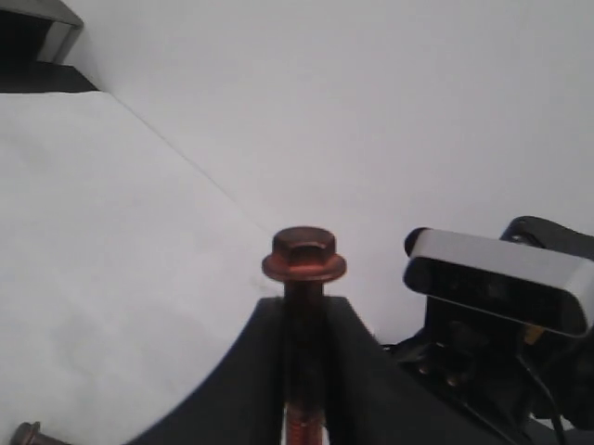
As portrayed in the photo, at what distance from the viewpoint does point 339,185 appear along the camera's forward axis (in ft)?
2.08

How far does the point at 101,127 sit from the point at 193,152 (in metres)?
0.13

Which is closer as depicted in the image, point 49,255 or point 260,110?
point 49,255

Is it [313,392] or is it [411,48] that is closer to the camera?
[313,392]

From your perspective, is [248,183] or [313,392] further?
[248,183]

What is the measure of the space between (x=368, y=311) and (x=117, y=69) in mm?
518

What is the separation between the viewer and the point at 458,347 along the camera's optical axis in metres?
0.22

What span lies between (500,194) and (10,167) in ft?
1.79

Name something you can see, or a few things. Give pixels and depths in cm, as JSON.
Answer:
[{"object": "bolt", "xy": [303, 264], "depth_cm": 10.1}]

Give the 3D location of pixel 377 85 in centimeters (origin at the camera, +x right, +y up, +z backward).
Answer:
(10.0, 14.7, -57.5)

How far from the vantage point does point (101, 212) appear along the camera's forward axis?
1.611 ft

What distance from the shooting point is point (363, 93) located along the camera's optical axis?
584 mm

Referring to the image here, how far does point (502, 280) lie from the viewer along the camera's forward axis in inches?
8.20

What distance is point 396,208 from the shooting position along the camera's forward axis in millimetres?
619

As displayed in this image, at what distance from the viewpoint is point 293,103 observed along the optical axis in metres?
0.62

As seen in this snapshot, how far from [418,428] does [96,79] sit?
0.75 meters

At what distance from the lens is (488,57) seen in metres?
0.53

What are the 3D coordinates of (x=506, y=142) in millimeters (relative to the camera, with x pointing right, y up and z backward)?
(248, 72, -550)
